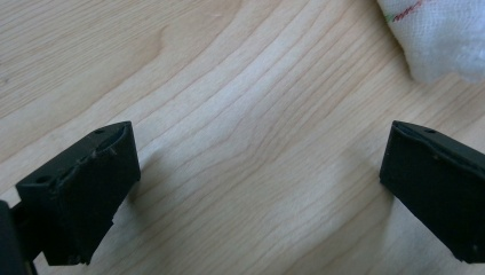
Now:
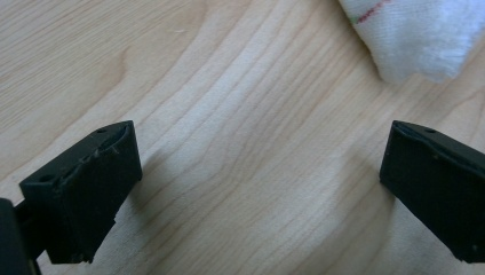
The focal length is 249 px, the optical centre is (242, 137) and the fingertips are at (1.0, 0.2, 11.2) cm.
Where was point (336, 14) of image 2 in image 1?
[372, 11]
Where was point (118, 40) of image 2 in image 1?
[157, 18]
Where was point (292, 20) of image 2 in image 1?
[327, 14]
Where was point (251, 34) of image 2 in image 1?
[285, 24]
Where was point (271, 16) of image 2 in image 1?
[306, 9]
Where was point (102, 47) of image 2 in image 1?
[141, 24]
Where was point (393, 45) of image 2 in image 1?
[429, 43]
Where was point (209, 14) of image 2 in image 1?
[246, 1]
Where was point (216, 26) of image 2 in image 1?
[252, 14]
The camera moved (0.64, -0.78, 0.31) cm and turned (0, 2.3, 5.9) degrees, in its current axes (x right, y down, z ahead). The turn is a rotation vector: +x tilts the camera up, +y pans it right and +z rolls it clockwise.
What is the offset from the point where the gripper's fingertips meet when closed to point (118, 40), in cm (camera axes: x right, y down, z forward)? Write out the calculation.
Same point in image 1: (157, 18)
Lens distortion: small
With the camera's turn undone = (157, 18) rotated by (0, -2.3, -5.9) degrees = (134, 26)
Parallax in x = 134 - 118 = 16 px
Pixels from centre = 134 - 242 = -108 px
Depth = (focal length · move right - pixels from centre · move ahead) / parallax = (249 · 0.64 - (-108) · 0.31) / 16 = (159.36 - (-33.48)) / 16 = 192.84 / 16 = 12.1 cm
Right of the camera = (x - centre x) · depth / focal length = (118 - 242) · 12.1 / 249 = -6.0 cm
Down from the camera = (y - centre y) · depth / focal length = (40 - 137) · 12.1 / 249 = -4.7 cm
Offset = (right, down, depth) - fingertips = (-6.0, -4.7, 12.1) - (1.0, 0.2, 11.2) = (-7.0, -4.9, 0.9) cm
Between the fingers? no
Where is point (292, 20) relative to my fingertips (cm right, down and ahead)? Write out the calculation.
Same point in image 1: (327, 14)
Lens distortion: small
With the camera's turn undone = (327, 14) rotated by (0, -2.3, -5.9) degrees = (303, 8)
Parallax in y = 8 - 20 = -12 px
Pixels from centre = 8 - 137 = -129 px
Depth = (focal length · move down - pixels from centre · move ahead) / parallax = (249 · (-0.78) - (-129) · 0.31) / (-12) = (-194.22 - (-39.99)) / (-12) = -154.23 / (-12) = 12.9 cm
Right of the camera = (x - centre x) · depth / focal length = (292 - 242) · 12.9 / 249 = 2.6 cm
Down from the camera = (y - centre y) · depth / focal length = (20 - 137) · 12.9 / 249 = -6.1 cm
Offset = (right, down, depth) - fingertips = (2.6, -6.1, 12.9) - (1.0, 0.2, 11.2) = (1.6, -6.3, 1.7) cm
Between the fingers? no
